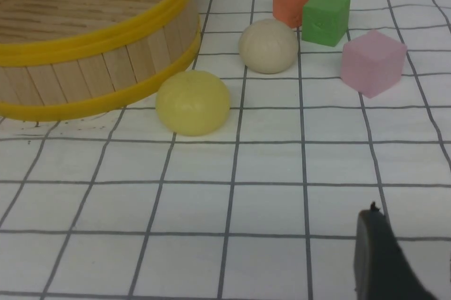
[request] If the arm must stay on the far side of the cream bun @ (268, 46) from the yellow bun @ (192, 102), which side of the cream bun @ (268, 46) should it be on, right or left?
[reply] right
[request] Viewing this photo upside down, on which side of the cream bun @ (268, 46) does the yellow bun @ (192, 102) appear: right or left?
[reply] right
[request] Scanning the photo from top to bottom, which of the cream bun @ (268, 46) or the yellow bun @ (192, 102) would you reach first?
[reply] the cream bun
